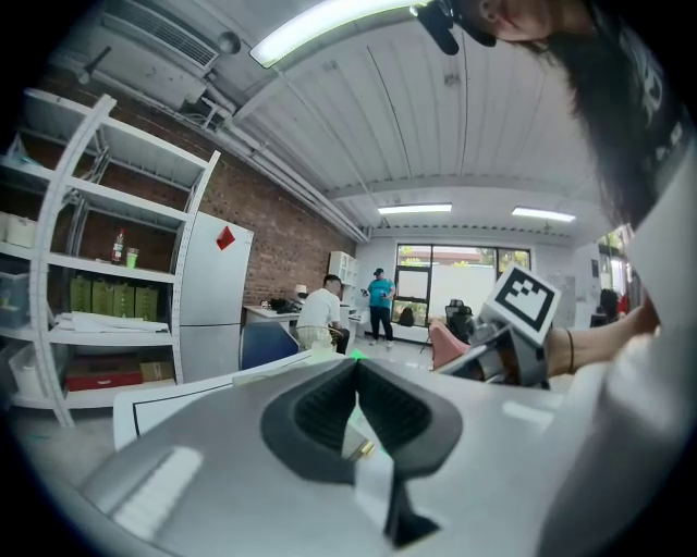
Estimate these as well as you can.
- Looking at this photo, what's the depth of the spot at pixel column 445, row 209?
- About 7.5 feet
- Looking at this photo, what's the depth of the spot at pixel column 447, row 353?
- About 4.6 feet
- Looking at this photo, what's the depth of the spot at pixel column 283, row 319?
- About 5.9 feet
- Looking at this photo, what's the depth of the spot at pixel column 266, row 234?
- About 6.9 feet
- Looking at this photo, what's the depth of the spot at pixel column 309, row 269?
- About 9.8 feet
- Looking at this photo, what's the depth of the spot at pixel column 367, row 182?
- About 8.3 feet
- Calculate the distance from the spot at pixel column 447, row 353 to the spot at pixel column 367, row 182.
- About 8.8 feet
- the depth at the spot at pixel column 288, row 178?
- About 6.5 feet
